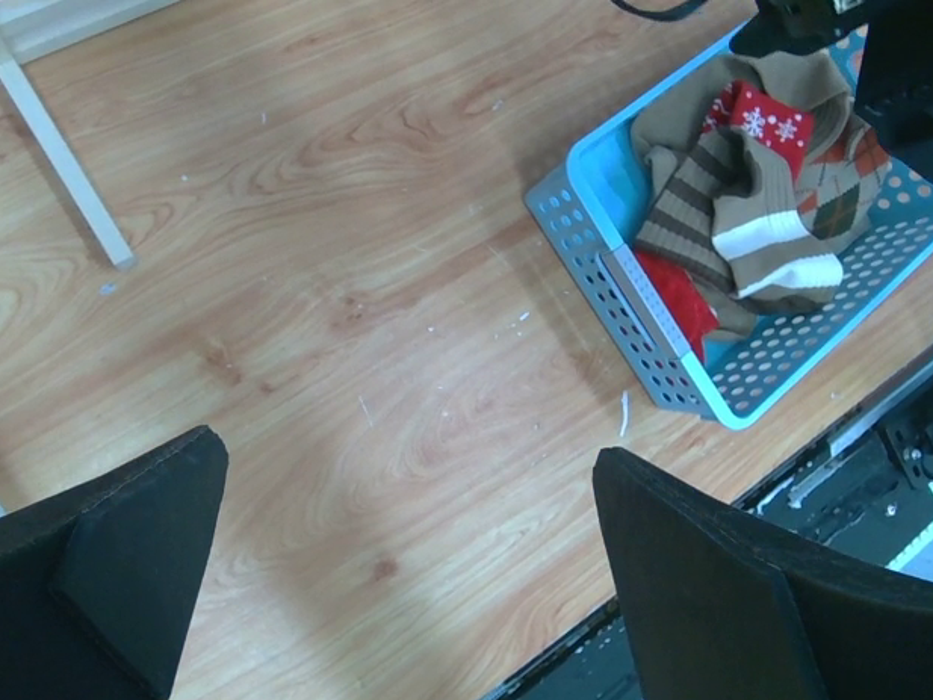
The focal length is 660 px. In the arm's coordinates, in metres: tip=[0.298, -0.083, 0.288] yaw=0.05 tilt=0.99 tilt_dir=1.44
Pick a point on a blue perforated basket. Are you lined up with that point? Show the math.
Blue perforated basket: pixel (590, 200)
Spot straight below the gripper: (294, 433)
Gap right in the picture ~ 0.161 m
Gap up in the picture ~ 0.141 m
Picture right, in the arm's axes = (cos(yaw), sin(yaw)) = (cos(0.05), sin(0.05)) = (0.999, 0.050)
Picture up, in the arm's axes = (-sin(yaw), cos(yaw)) = (-0.050, 0.999)
Move = gap right * picture right + gap up * picture up = 0.161 * (0.999, 0.050) + 0.141 * (-0.050, 0.999) = (0.154, 0.149) m
New position = tip + move = (0.298, -0.083) + (0.154, 0.149) = (0.452, 0.066) m
Length of the move = sqrt(0.154**2 + 0.149**2) = 0.214 m
Lined up (within 0.02 m)? 0.214 >= 0.02, so no
